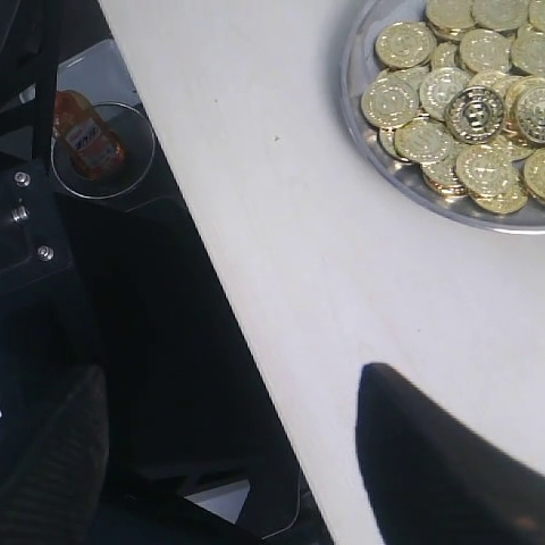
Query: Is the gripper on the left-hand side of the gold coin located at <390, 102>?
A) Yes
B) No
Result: A)
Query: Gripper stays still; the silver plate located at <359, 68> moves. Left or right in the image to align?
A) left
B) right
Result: A)
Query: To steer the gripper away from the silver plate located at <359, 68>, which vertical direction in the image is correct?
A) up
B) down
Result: B)
